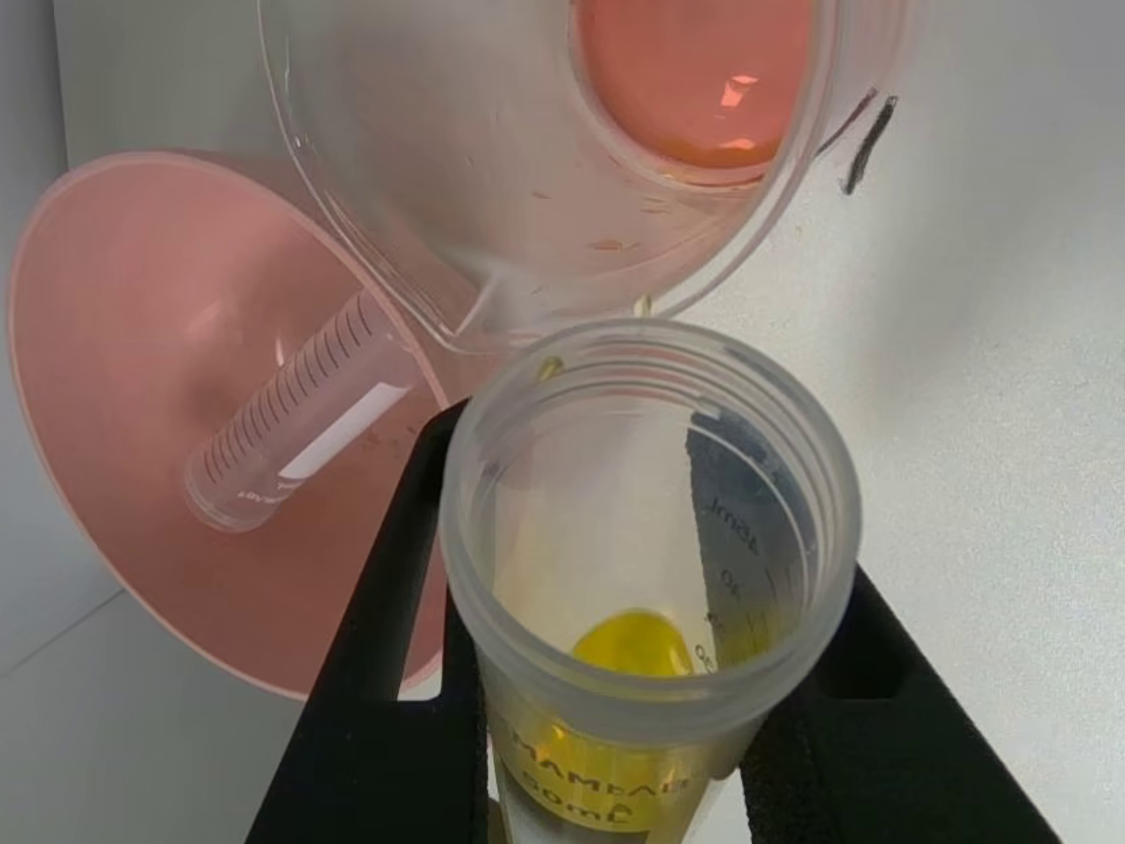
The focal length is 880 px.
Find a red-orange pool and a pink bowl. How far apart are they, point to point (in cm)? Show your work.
Red-orange pool: pixel (699, 77), depth ~ 19.8 cm
Pink bowl: pixel (125, 390), depth ~ 26.6 cm
Offset in the image plane ~ 17.5 cm
Depth offset = 26.6 - 19.8 = 6.8 cm
Straight-line distance = sqrt(offset in the image plane**2 + depth offset**2) = sqrt(17.5**2 + 6.8**2) = 18.8 cm
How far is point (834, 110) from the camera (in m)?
0.191
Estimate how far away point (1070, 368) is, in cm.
19.5
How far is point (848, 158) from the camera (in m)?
0.196
